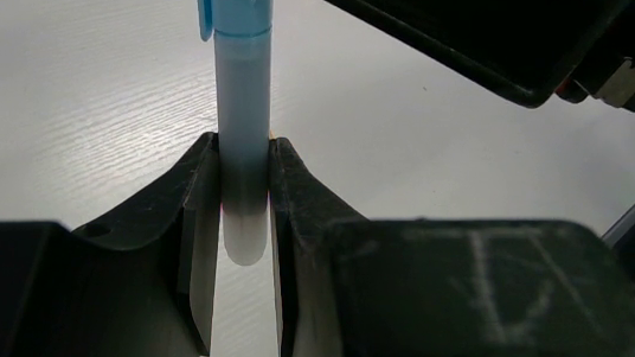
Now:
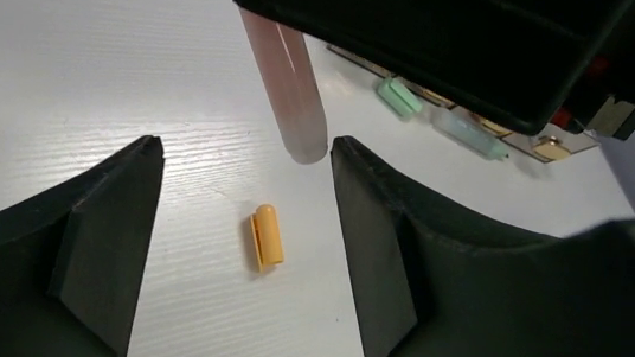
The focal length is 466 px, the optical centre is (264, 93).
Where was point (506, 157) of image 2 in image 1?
hidden
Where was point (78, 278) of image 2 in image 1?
on the gripper
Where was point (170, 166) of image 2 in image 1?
[148, 105]
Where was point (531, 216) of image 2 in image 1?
hidden
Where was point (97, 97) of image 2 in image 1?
[54, 55]
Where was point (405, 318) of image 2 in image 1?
on the gripper
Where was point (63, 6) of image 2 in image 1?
out of view
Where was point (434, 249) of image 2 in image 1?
on the gripper
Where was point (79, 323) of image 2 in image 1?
on the gripper
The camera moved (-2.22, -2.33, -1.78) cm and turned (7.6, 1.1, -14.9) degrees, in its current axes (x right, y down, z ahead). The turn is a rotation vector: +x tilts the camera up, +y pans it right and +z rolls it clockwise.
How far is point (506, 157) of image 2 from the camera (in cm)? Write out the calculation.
In image 1: hidden, so can't triangulate
Depth ~ 51.4 cm
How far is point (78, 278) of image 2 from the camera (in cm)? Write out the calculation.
In image 1: it moves with the camera, so can't triangulate
Depth ~ 8.4 cm
